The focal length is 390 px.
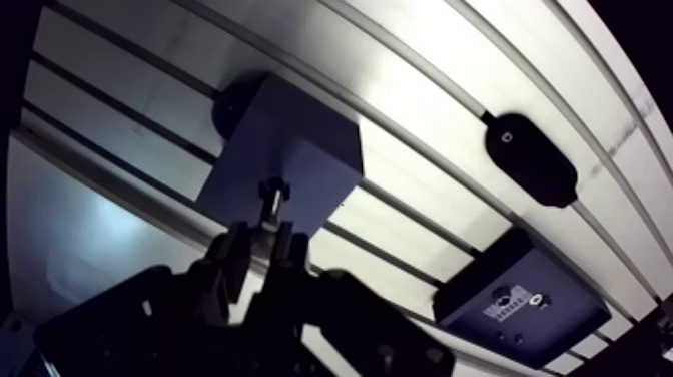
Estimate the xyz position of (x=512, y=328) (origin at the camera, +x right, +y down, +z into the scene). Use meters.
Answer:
(0.212, 0.152, 0.399)

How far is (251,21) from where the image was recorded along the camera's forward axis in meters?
0.230

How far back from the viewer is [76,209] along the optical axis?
0.306m

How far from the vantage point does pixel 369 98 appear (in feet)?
0.858

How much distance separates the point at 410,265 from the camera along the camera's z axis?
0.360 metres

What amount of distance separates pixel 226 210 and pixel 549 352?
44.0cm

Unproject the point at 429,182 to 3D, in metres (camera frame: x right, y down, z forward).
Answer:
(0.076, -0.013, 0.298)

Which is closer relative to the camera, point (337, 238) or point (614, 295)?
point (337, 238)

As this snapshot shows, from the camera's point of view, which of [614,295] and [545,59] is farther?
[614,295]

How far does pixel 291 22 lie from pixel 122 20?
4.96 inches

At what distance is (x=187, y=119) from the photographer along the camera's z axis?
0.272m

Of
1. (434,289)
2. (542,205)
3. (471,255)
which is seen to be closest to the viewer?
(542,205)

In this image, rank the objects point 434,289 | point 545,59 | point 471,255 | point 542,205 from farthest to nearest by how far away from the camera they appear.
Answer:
point 434,289
point 471,255
point 542,205
point 545,59

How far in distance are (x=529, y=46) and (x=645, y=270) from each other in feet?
1.135

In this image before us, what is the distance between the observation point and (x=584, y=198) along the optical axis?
302 mm

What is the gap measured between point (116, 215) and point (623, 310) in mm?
632

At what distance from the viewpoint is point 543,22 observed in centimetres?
22.1

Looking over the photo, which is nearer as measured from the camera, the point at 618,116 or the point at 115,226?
the point at 618,116

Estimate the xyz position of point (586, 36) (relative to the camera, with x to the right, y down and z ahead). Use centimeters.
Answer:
(19.0, -12.2, 22.2)

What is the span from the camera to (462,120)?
0.880 feet

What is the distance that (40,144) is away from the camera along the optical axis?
0.274m

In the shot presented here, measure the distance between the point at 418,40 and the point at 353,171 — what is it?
104 mm

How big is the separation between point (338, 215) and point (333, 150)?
0.361ft
